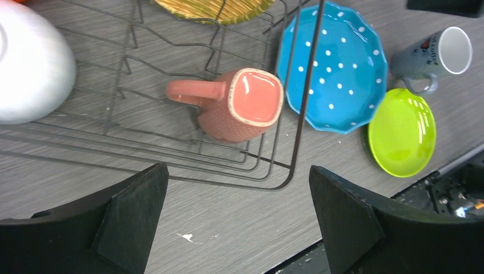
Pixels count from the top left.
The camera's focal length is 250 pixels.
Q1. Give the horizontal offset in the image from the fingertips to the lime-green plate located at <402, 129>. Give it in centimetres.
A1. 29 centimetres to the right.

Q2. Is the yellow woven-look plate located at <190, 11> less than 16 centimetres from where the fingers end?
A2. Nope.

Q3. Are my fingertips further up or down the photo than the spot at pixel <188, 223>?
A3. Up.

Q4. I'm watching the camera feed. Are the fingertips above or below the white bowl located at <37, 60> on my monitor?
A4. Below.

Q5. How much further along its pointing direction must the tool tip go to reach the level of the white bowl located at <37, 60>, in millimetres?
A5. 111 millimetres.

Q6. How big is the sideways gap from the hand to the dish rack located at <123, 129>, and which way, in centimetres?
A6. 14 centimetres to the left.

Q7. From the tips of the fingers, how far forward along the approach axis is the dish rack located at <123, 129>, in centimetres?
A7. 12 centimetres.

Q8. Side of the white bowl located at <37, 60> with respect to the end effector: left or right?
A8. Left.

